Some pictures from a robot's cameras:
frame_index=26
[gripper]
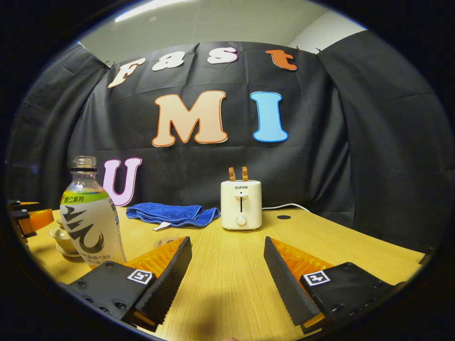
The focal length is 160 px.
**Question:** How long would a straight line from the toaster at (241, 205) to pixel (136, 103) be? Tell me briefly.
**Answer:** Close to 88.6 cm.

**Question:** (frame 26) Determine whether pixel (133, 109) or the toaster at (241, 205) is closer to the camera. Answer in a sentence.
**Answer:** The toaster at (241, 205) is closer.

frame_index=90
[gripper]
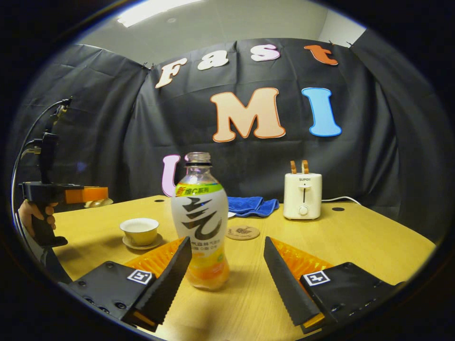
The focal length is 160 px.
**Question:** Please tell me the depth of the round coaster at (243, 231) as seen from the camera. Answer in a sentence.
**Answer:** It's roughly 37.7 cm from the lens.

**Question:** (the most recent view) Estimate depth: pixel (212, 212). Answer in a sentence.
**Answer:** That's 14.0 cm.

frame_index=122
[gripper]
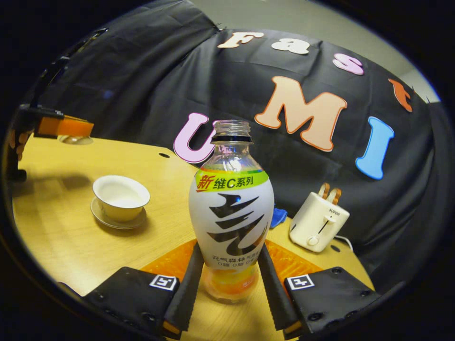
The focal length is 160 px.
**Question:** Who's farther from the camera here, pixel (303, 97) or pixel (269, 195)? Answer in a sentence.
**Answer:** Pixel (303, 97), it's more distant.

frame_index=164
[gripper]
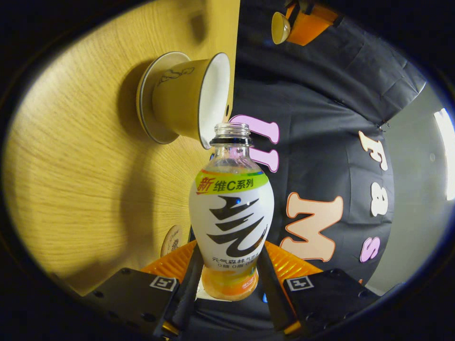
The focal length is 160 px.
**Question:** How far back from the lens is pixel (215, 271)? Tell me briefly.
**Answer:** 10.2 cm or so.

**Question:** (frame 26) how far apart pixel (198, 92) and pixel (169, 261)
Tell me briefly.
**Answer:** Around 83.4 cm, point to point.

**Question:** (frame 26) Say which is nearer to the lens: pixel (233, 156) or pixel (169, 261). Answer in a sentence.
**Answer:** Pixel (169, 261) is closer to the camera.

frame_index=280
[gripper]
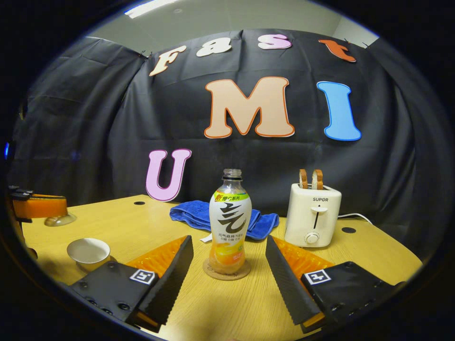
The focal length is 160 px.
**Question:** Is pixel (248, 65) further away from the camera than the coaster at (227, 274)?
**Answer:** yep

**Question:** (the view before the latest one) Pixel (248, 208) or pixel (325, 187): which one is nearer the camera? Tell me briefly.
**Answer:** Pixel (248, 208), by the look of it.

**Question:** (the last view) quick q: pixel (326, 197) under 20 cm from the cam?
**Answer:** nope

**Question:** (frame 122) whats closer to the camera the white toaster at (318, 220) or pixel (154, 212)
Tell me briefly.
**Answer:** Pixel (154, 212), I think.

